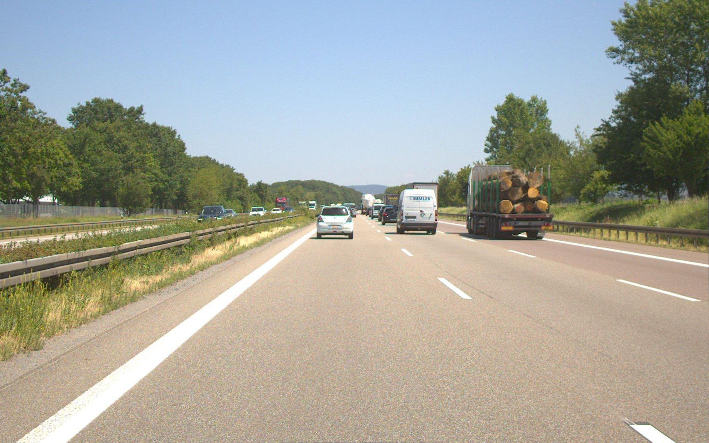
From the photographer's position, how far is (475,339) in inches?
575

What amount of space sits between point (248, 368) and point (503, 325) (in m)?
5.41

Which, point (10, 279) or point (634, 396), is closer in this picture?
point (634, 396)

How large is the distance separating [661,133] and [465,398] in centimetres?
6785

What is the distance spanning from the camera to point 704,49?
76.0 meters

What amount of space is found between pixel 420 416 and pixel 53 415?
2660 mm

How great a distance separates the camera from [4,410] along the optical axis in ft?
30.9

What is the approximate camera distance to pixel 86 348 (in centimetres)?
1372

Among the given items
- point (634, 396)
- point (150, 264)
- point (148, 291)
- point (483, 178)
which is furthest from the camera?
point (483, 178)

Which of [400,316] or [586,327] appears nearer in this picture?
[586,327]

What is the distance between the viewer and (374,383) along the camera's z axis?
10.9 meters

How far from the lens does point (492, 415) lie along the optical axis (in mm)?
9301

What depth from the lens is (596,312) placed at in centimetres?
1851

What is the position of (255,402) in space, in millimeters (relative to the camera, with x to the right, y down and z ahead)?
(-750, 1432, 9825)

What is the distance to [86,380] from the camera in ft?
36.0

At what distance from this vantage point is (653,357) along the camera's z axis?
13069 millimetres

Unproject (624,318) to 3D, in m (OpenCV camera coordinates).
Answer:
(3.81, 1.41, 17.70)

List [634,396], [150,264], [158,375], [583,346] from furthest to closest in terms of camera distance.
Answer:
[150,264] → [583,346] → [158,375] → [634,396]

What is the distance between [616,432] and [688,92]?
229ft

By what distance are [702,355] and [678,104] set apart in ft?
222

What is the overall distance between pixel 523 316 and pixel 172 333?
208 inches

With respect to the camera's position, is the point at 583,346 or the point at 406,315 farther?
the point at 406,315

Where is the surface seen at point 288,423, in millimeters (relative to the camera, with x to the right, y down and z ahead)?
(-450, 1455, 8946)
